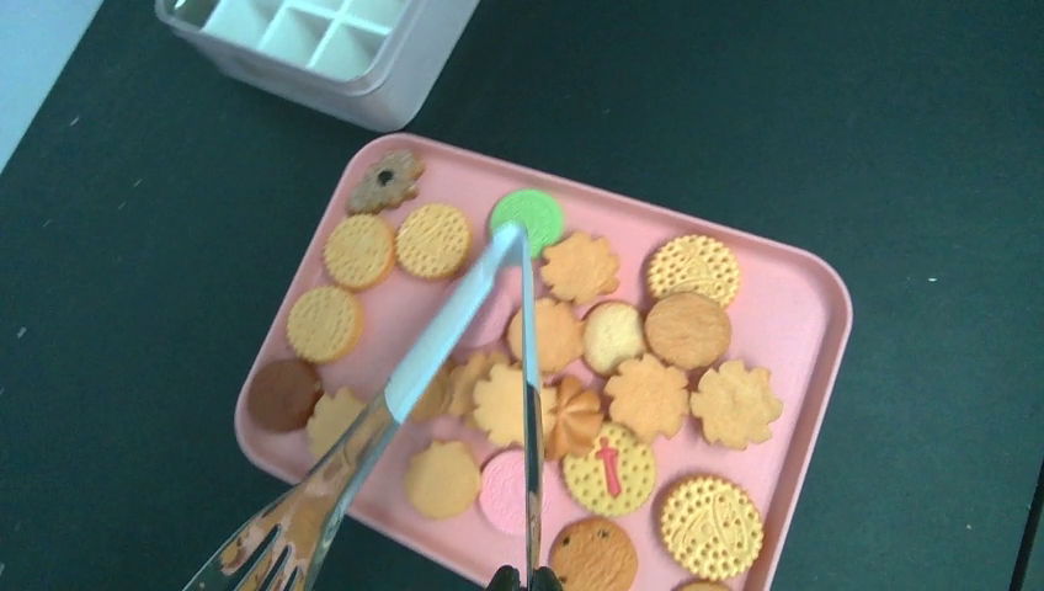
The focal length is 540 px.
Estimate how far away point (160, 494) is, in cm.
33.2
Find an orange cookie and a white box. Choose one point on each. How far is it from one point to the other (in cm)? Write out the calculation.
Orange cookie: at (646, 390), depth ≈ 27.6 cm
White box: at (350, 56), depth ≈ 33.1 cm
Offset across the image ≈ 26.2 cm
Depth offset = 33.1 - 27.6 = 5.5 cm
Distance = sqrt(offset across the image^2 + depth offset^2) = sqrt(26.2^2 + 5.5^2) = 26.8 cm
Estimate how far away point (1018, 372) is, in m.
0.257
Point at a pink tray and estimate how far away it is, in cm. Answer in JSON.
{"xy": [792, 307], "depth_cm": 28.1}
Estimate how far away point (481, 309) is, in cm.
31.1
